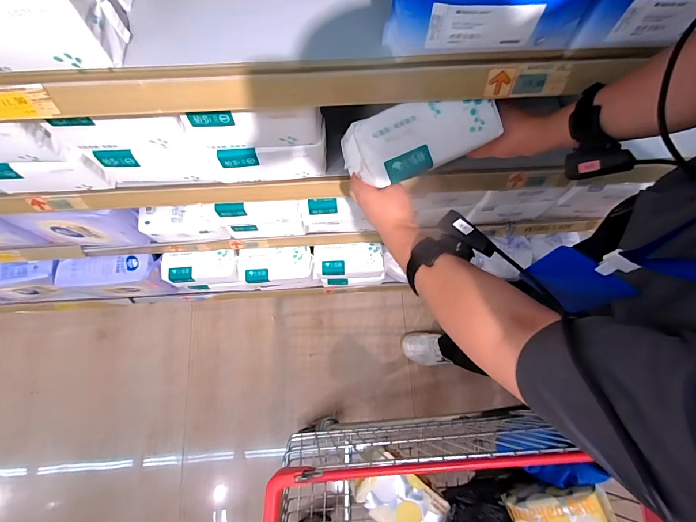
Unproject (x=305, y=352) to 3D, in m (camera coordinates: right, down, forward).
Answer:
(-0.157, 0.335, 1.290)

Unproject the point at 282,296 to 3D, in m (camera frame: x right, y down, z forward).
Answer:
(-0.228, 0.124, 1.228)

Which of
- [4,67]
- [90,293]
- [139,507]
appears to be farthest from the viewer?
[139,507]

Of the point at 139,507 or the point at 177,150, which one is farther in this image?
the point at 139,507

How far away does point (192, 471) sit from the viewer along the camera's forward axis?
1484 mm

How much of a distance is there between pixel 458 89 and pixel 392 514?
692mm

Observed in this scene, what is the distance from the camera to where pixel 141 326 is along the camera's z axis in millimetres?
1312

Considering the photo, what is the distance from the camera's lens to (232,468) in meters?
1.464

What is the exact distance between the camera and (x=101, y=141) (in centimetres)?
57.4

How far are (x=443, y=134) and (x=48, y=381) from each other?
151.2 centimetres

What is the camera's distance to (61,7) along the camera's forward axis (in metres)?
0.358

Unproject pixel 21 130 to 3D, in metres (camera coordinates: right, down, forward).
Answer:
(-0.483, -0.193, 0.521)

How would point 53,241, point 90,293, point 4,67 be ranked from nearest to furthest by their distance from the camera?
1. point 4,67
2. point 53,241
3. point 90,293

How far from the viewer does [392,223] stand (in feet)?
1.558

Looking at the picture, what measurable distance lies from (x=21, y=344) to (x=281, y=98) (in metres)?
1.366

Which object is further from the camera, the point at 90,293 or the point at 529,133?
the point at 90,293

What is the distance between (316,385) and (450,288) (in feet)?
3.299

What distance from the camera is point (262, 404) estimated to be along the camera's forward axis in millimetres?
1213

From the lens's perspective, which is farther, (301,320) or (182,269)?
(301,320)

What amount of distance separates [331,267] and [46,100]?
0.692m

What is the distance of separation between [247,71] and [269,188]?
283 mm

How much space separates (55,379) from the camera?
48.57 inches

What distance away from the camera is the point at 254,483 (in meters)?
1.400
